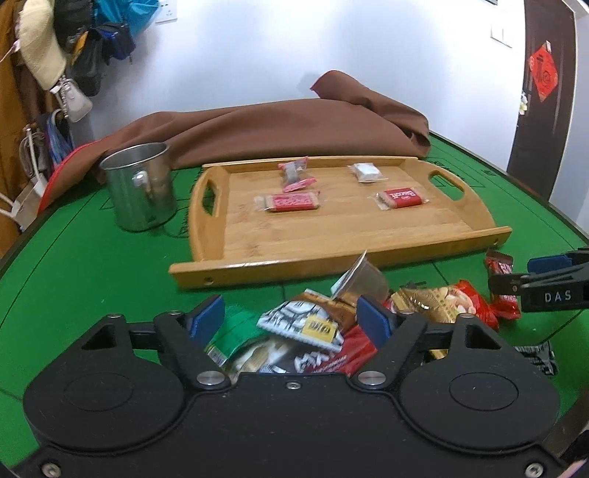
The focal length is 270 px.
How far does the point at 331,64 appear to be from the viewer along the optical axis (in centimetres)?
87.2

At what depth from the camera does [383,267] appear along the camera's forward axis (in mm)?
248

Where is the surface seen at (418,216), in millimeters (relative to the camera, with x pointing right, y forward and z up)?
(155, 316, 21)

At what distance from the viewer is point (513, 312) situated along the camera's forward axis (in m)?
0.178

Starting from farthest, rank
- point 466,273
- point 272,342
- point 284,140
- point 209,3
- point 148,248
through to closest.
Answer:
point 209,3
point 284,140
point 148,248
point 466,273
point 272,342

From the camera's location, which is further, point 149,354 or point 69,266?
point 69,266

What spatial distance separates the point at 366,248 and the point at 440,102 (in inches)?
43.73

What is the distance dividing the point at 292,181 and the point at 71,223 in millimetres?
348

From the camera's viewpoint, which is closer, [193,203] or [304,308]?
[304,308]

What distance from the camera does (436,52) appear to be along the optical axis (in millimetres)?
851

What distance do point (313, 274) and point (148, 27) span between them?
105.3 cm

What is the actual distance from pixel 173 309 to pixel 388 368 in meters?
0.193

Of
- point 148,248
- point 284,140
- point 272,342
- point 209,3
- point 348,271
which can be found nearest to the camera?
point 272,342

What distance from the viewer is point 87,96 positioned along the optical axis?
618mm

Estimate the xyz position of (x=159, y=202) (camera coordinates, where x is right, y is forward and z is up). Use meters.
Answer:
(-0.159, 0.300, 0.036)

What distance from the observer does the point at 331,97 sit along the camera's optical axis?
0.719 meters

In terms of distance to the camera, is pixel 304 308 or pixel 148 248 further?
pixel 148 248

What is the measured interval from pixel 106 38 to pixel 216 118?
49.0 cm

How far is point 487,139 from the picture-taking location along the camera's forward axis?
1.080 meters

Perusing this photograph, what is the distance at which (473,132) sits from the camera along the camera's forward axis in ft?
3.478

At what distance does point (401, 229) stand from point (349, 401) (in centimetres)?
26.5

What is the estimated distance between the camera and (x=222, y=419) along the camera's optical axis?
0.046 m

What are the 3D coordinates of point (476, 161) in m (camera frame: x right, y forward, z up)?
(0.471, 0.576, 0.182)
